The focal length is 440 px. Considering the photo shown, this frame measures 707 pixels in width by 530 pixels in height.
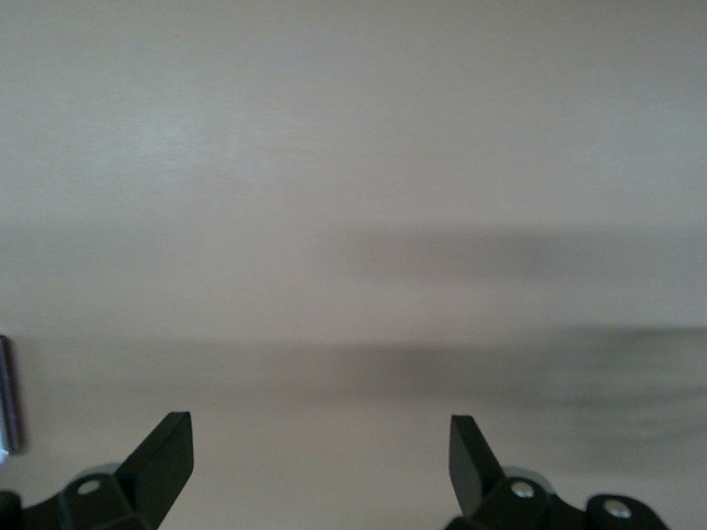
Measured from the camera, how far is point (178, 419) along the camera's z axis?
141 millimetres

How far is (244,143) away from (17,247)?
16.3 centimetres

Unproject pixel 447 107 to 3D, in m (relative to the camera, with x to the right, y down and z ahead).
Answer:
(0.055, -0.092, 0.255)

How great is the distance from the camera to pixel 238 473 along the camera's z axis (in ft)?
0.988

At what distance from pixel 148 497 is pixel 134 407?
0.667 feet

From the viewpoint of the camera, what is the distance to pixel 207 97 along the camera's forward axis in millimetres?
259

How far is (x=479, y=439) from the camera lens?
128 millimetres

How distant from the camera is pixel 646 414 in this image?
284 millimetres

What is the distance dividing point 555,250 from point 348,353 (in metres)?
0.144

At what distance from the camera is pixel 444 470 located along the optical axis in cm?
29.5

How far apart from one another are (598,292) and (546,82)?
131mm

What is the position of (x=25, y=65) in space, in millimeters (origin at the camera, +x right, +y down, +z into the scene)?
(-195, -119, 259)

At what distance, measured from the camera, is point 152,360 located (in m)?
0.289

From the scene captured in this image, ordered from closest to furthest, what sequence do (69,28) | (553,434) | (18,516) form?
(18,516) < (69,28) < (553,434)

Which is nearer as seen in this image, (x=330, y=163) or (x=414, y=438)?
(x=330, y=163)

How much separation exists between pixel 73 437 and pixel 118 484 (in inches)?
9.47

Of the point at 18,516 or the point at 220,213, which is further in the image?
the point at 220,213

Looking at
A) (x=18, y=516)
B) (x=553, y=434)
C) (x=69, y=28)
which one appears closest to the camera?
(x=18, y=516)

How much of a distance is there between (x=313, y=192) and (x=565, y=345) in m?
0.186

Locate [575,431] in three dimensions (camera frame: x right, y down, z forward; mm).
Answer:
(147, 110, 287)

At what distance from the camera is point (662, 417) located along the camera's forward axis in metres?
0.284

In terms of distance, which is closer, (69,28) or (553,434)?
(69,28)

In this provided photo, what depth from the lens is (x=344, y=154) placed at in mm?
262
